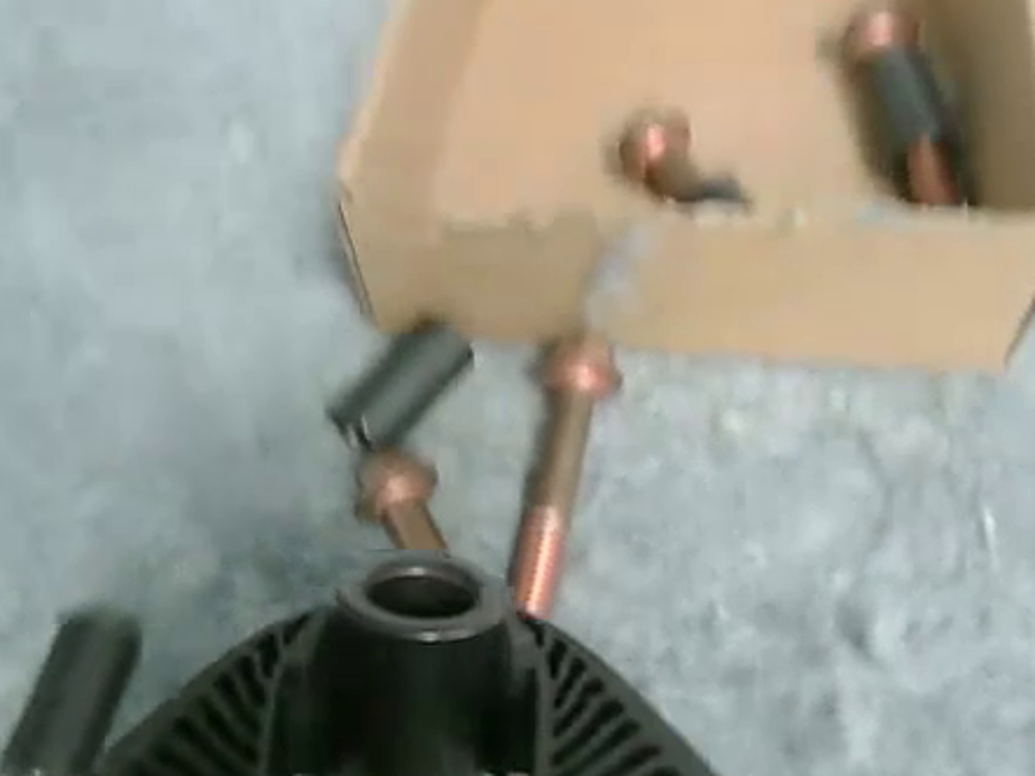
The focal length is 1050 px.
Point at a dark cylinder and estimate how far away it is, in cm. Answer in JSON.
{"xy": [412, 648], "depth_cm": 10.8}
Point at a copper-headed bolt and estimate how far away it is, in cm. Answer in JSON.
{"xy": [578, 377], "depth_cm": 24.3}
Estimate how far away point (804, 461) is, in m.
0.238
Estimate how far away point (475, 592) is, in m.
0.120
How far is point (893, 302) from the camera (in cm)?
22.8
